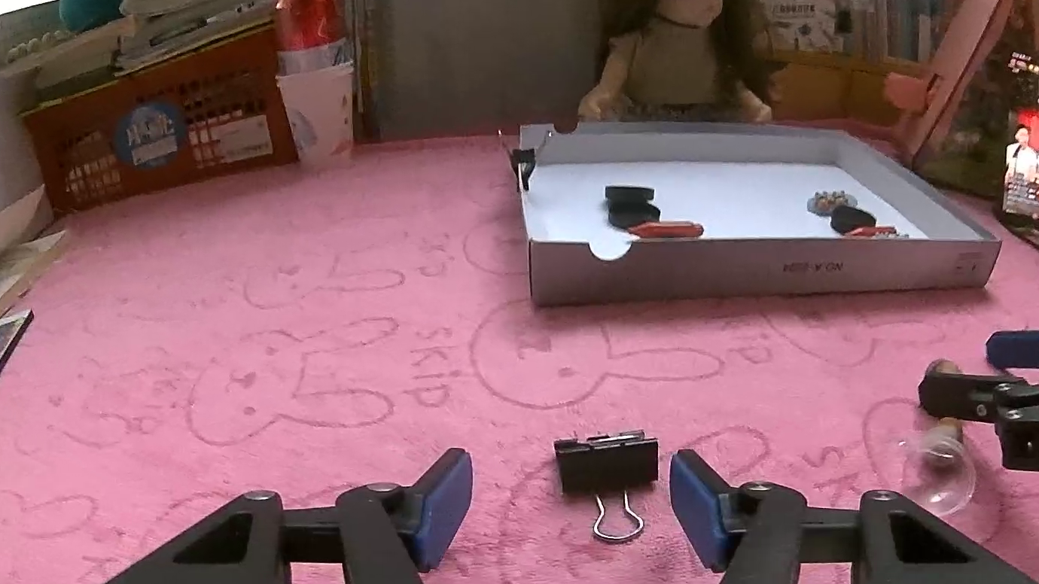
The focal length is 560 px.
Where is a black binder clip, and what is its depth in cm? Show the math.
Location: (596, 466)
Opposite edges: (604, 434), (616, 543)
Span in the image = sqrt((616 - 604)^2 + (543 - 434)^2) = 110 px
Actual span: about 3.6 cm
Distance from the camera = focal length * actual span / span in the image = 560 * 3.6 / 110 = 18.3 cm
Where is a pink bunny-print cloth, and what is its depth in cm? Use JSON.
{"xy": [295, 334], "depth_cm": 26.2}
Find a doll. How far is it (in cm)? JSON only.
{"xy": [680, 4], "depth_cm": 45.1}
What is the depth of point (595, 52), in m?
0.536
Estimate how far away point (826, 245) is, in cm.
27.4
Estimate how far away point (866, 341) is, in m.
0.259
